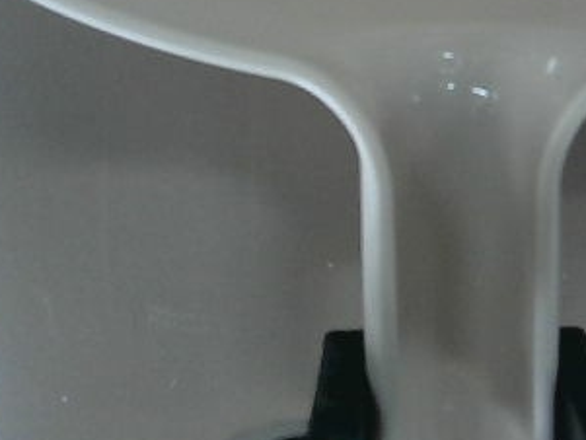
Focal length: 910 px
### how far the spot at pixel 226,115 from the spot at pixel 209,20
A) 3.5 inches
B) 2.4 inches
B)

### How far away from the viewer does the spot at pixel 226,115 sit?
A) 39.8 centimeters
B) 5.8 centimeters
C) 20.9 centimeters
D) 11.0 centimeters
C)

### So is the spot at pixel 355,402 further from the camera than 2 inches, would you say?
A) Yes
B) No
A)

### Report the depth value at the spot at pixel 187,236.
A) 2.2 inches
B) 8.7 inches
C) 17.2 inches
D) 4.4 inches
B)

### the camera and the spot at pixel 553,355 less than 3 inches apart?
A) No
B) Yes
A)

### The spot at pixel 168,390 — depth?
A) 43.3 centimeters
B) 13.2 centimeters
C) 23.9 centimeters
C)

